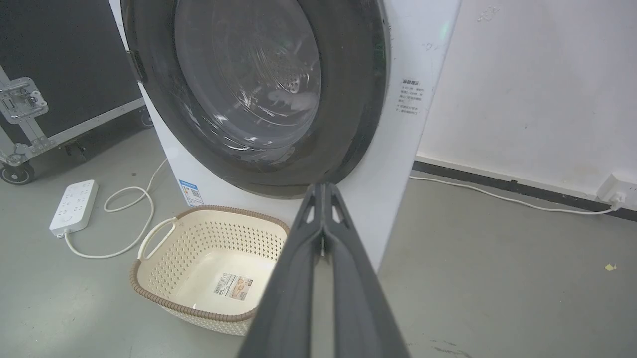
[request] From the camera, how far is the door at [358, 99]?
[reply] 31.8 cm
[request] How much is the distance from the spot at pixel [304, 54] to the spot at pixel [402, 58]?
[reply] 16.1 cm
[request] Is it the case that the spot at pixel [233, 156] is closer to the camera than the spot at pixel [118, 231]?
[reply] yes
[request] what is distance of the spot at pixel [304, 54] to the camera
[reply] 39.5 cm
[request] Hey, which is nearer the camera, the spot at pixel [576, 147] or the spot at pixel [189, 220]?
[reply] the spot at pixel [189, 220]
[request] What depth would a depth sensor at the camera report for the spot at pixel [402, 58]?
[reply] 31.4 cm
